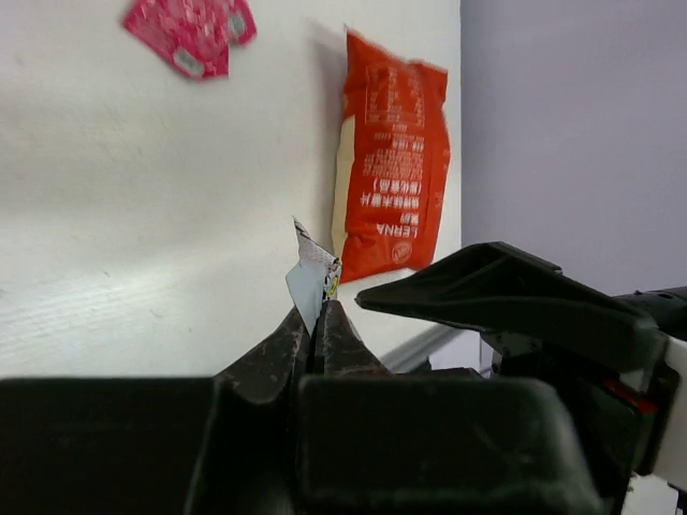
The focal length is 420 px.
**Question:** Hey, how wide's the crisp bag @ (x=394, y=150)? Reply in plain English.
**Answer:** Probably around 13.2 cm.

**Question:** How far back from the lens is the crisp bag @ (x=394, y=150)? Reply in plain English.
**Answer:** It's 43.6 cm away.

